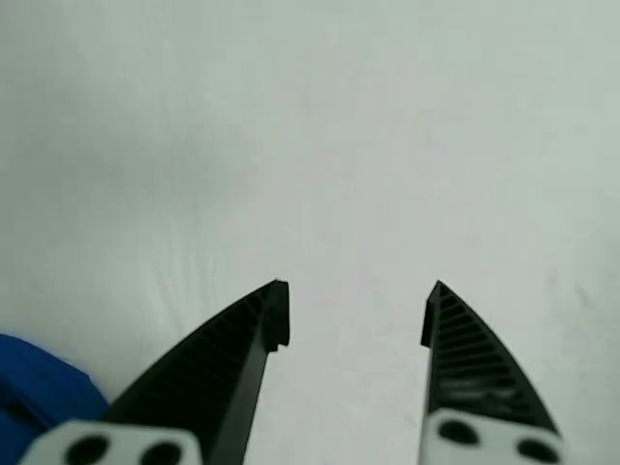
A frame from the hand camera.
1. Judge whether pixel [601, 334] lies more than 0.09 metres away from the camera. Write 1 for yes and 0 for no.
1
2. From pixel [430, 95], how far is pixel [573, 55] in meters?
Approx. 0.074 metres.
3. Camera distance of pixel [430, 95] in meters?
Approx. 0.226 metres.
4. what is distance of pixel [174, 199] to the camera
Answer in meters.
Approx. 0.237 metres.
